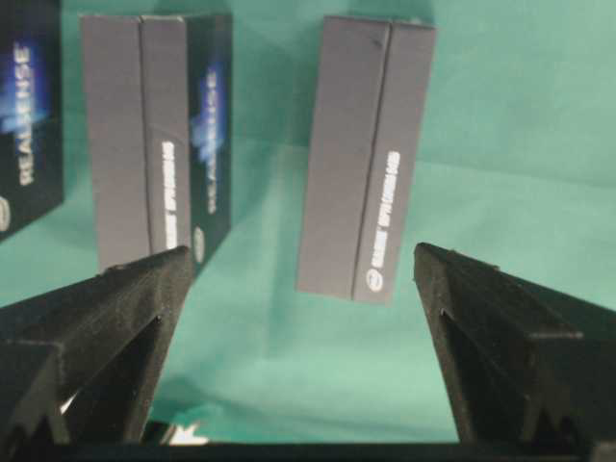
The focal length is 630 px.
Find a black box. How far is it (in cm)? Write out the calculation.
Pixel: (375, 62)
Edges: (341, 296), (381, 21)
Span in pixels = sqrt((381 - 341)^2 + (296 - 21)^2) = 278 px
Real span ≈ 13.9 cm
Distance from the camera = focal length * real span / span in pixels = 630 * 13.9 / 278 = 31.5 cm
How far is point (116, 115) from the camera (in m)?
0.322
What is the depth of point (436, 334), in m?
0.144
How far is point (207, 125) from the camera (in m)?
0.351
